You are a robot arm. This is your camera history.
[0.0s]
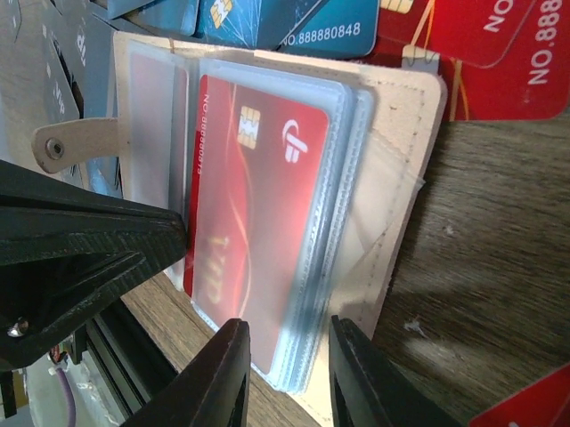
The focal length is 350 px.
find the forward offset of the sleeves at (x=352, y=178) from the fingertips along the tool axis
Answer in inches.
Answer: 0.2
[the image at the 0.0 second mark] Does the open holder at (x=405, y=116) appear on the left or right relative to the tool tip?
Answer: right
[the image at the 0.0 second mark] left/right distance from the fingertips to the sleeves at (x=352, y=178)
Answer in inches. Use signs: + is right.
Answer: +0.6
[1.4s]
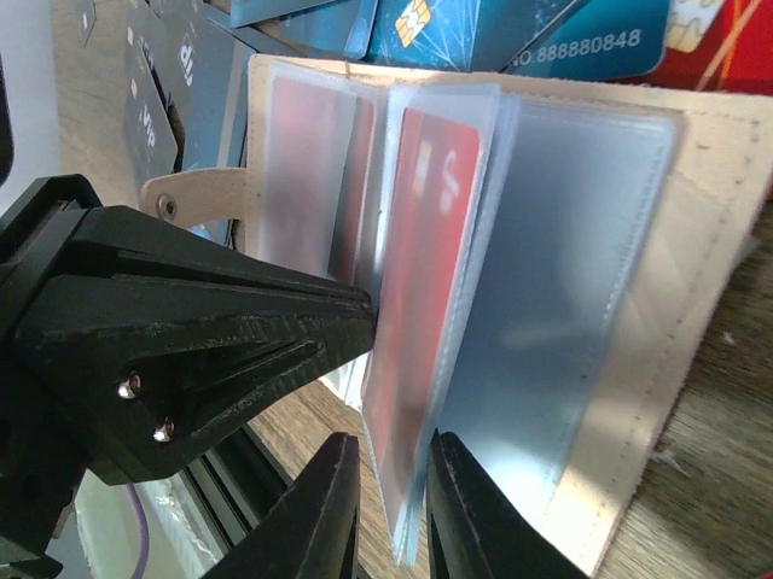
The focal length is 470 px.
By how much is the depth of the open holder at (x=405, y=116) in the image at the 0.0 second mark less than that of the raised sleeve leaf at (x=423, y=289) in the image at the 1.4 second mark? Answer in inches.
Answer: 1.2
